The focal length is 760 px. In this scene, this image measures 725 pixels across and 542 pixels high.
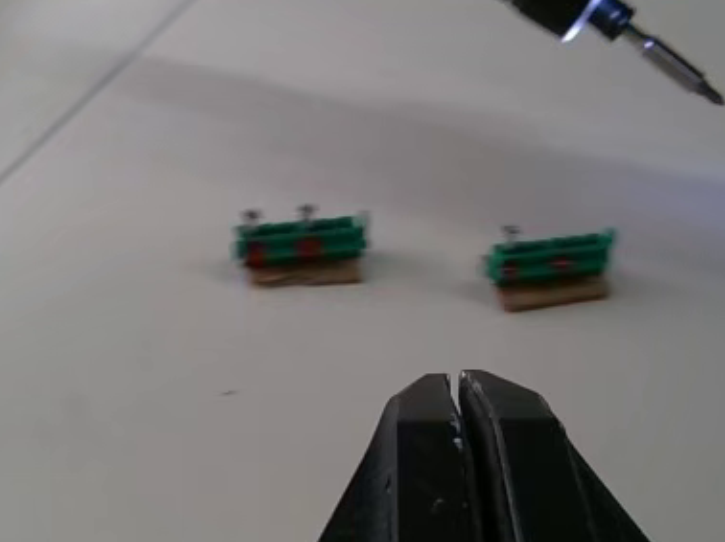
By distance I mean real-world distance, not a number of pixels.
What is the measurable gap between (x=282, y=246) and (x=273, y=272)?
0.43 inches

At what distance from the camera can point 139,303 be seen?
0.264m

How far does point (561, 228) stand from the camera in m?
0.307

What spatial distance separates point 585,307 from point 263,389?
4.76 inches

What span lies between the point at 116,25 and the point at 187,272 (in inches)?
8.04

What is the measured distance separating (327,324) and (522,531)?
20.1 centimetres

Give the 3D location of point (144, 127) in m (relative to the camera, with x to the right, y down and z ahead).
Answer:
(-0.098, -0.064, 0.348)

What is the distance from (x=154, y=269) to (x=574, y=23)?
17.1 centimetres

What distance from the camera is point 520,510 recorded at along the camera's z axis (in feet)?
0.211

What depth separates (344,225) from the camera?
0.919 ft

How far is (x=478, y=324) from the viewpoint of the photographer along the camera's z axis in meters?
0.266

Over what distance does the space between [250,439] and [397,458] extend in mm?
161

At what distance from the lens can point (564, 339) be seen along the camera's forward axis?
26.2cm

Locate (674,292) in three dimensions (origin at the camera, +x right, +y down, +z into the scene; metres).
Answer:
(0.118, 0.008, 0.282)

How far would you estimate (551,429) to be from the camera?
0.073m

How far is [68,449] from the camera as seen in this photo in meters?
0.218

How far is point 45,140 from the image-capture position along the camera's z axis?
1.108ft

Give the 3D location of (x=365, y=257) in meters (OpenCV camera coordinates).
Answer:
(0.001, -0.005, 0.289)
